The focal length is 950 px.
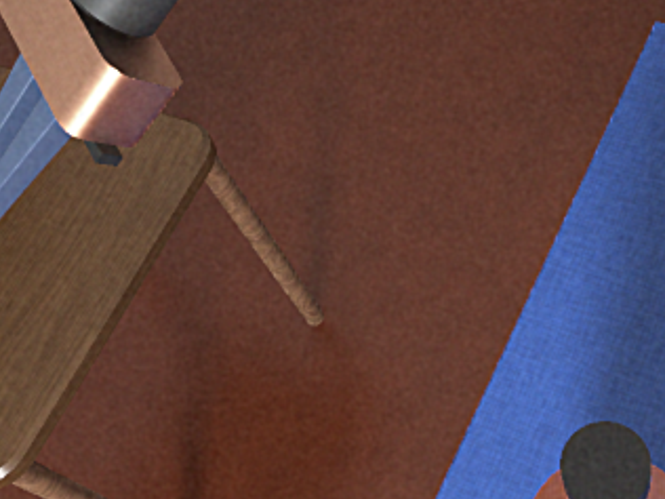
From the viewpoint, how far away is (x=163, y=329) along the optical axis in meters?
1.528

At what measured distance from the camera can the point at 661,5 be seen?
1.571m

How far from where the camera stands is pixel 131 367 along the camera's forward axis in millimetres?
1510

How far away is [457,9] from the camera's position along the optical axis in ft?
5.530

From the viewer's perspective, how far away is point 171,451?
4.663 ft
